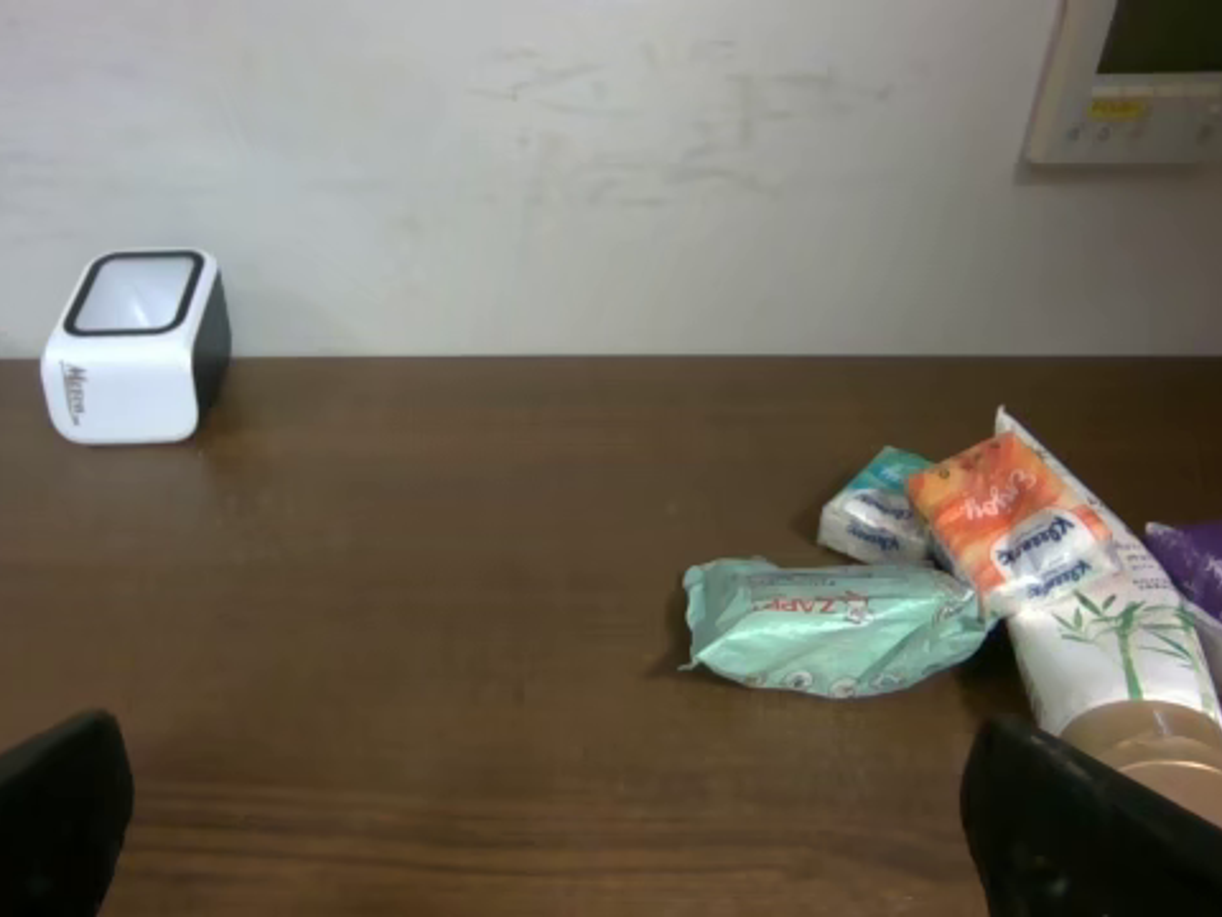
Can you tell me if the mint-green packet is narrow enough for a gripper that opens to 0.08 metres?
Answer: yes
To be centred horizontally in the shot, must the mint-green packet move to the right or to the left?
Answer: left
